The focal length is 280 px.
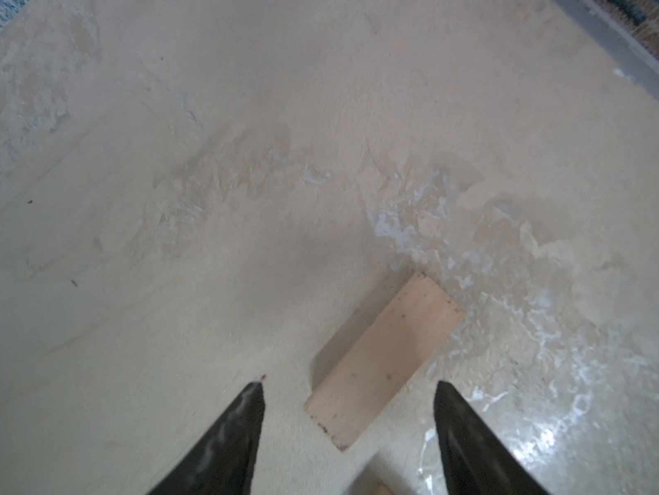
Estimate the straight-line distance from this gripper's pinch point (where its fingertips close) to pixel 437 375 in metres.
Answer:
0.05

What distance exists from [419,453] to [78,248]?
20.7cm

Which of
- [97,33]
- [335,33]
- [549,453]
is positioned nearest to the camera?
[549,453]

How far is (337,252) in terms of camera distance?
136 millimetres

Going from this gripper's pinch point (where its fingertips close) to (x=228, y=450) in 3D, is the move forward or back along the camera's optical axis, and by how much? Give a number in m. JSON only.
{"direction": "back", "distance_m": 0.023}

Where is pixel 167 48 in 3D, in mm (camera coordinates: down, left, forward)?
(-107, 92, 166)

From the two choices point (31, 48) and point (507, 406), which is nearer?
point (507, 406)

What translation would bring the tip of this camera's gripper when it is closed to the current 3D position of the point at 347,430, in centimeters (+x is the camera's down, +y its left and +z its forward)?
(2.1, -0.2, 2.1)

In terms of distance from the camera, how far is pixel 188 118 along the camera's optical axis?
0.523 feet

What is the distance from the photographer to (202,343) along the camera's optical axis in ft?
0.49

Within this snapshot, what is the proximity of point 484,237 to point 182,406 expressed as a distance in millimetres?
168

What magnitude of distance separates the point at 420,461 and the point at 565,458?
5.9 cm

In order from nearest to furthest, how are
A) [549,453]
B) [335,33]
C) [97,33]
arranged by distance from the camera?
1. [549,453]
2. [335,33]
3. [97,33]

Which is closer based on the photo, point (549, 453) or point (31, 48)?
point (549, 453)

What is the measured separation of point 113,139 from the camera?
0.17 meters

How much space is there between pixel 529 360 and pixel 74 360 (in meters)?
0.23

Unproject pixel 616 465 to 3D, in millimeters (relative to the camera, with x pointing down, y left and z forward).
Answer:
(82, -117, 105)

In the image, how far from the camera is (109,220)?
0.17 m

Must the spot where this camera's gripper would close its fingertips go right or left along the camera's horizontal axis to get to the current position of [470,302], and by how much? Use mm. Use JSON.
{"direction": "right", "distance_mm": 58}

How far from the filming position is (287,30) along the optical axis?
149 mm

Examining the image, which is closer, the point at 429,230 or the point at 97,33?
the point at 429,230

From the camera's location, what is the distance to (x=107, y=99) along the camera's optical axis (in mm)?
172

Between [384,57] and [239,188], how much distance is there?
97 mm

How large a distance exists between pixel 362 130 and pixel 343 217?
4.2 centimetres

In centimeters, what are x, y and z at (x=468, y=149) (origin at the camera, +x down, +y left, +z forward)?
(-4.3, -6.5, 12.5)

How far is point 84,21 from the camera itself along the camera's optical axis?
18.0cm

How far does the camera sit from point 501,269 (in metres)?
0.12
